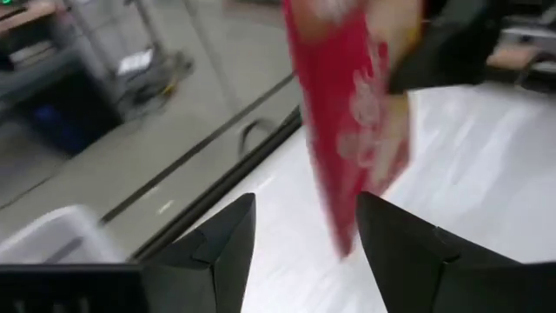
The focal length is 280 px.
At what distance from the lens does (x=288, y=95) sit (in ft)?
7.36

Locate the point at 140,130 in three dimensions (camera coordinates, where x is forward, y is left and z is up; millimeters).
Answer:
(2284, 1140, 234)

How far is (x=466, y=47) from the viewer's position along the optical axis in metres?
0.17

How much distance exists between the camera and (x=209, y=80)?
265.3 cm

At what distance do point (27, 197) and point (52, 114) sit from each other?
613 millimetres

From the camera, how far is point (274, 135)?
1.691ft

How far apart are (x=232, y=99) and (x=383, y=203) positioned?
2.36 metres

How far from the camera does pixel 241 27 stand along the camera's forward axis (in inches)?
135.00

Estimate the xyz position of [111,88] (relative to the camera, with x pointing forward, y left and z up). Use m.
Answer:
(2.465, 1.488, 0.629)

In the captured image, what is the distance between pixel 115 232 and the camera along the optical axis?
1.61 metres

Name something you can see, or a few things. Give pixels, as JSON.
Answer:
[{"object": "bag", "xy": [347, 130]}]

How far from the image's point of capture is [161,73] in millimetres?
2799

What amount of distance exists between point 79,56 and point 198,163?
130.6cm

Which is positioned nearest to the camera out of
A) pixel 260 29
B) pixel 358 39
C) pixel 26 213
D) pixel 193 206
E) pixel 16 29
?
pixel 358 39

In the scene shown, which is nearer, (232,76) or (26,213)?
(26,213)

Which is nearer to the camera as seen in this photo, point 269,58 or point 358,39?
point 358,39

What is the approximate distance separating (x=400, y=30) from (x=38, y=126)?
2.58 meters

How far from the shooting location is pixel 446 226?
35.6 cm
